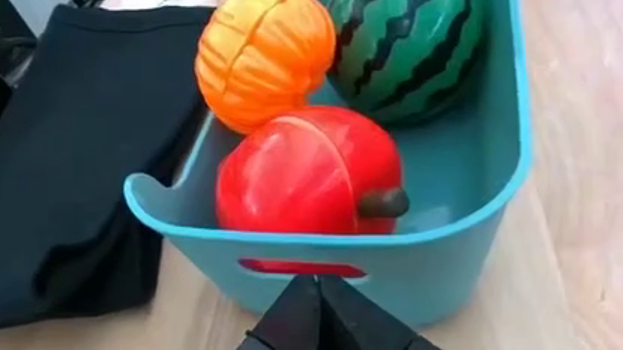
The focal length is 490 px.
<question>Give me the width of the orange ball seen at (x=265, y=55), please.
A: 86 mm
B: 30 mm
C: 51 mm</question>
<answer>C</answer>
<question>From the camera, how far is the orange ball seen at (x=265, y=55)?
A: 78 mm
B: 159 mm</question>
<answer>B</answer>
